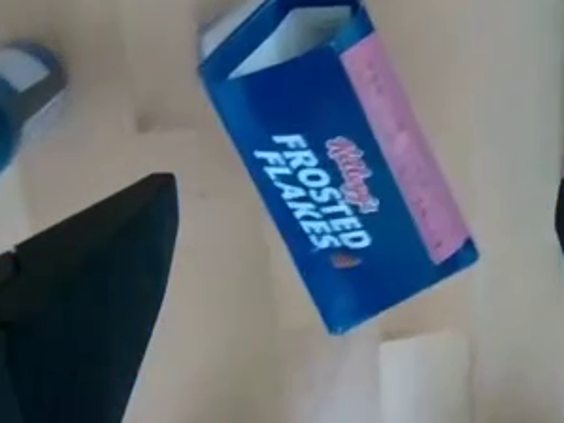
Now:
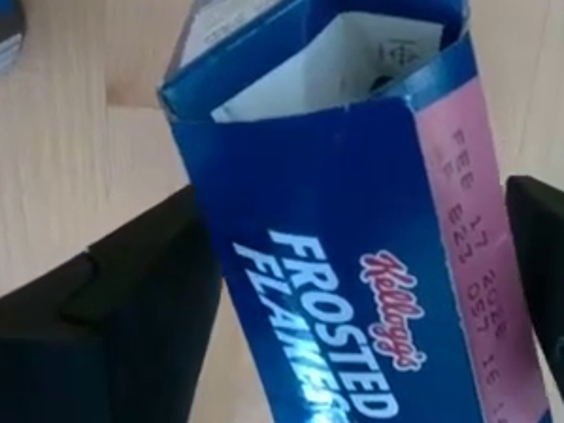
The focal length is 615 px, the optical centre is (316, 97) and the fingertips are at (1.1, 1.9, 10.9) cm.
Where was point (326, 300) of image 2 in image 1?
[312, 173]
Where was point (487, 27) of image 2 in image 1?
[416, 26]
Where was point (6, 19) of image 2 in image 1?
[56, 78]
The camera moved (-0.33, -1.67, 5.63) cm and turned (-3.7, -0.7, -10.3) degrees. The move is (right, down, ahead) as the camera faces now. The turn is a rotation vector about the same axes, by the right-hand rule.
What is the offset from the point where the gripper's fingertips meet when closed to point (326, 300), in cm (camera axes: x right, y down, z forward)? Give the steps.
Match in image 1: (312, 173)
Lens distortion: small
Corrected for the turn = (312, 173) rotated by (3.7, 0.7, 10.3) degrees = (310, 132)
Shift in y = 132 - 300 = -168 px
Pixels from centre = 132 - 97 = 35 px
Depth = (focal length · move down - pixels from centre · move ahead) / shift = (615 · (-1.67) - 35 · 5.63) / (-168) = (-1027.05 - 197.05) / (-168) = -1224.1 / (-168) = 7.3 cm
Right of the camera = (x - centre x) · depth / focal length = (326 - 316) · 7.3 / 615 = 0.1 cm
Down from the camera = (y - centre y) · depth / focal length = (300 - 97) · 7.3 / 615 = 2.4 cm
From the fingertips = (right, down, depth) - fingertips = (0.1, 2.4, 7.3) - (1.1, 1.9, 10.9) = (-1.0, 0.5, -3.6) cm
Between the fingers? maybe
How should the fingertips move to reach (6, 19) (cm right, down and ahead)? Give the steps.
Match in image 1: (56, 78)
Lens distortion: small
Corrected for the turn = (56, 78) rotated by (3.7, 0.7, 10.3) degrees = (74, -7)
Shift in x = 74 - 6 = 68 px
Pixels from centre = 74 - 316 = -242 px
Depth = (focal length · move right - pixels from centre · move ahead) / shift = (615 · (-0.33) - (-242) · 5.63) / 68 = (-202.95 - (-1362.46)) / 68 = 1159.51 / 68 = 17.1 cm
Right of the camera = (x - centre x) · depth / focal length = (6 - 316) · 17.1 / 615 = -8.6 cm
Down from the camera = (y - centre y) · depth / focal length = (19 - 97) · 17.1 / 615 = -2.2 cm
From the fingertips = (right, down, depth) - fingertips = (-8.6, -2.2, 17.1) - (1.1, 1.9, 10.9) = (-9.7, -4.1, 6.2) cm
Between the fingers? no
